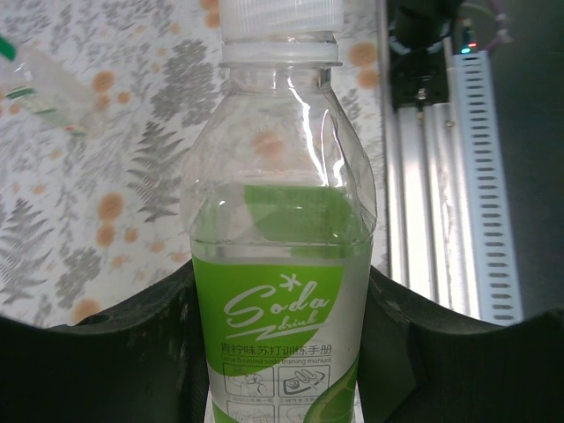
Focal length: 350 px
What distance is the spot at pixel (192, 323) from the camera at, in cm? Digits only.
9.6

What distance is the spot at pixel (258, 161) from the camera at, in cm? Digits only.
8.4

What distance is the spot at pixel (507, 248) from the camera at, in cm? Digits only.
37.4

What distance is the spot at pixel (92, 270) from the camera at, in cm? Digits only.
46.2

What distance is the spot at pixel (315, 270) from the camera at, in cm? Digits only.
8.6

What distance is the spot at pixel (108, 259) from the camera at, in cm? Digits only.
46.1

